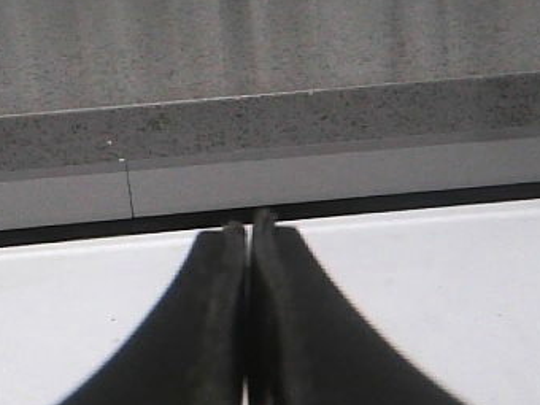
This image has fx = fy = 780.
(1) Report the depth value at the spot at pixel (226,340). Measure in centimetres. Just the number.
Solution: 9.2
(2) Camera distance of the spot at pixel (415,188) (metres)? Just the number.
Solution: 0.555
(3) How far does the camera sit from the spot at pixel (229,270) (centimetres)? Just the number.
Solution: 10.8
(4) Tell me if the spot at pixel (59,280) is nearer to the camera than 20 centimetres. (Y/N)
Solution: N
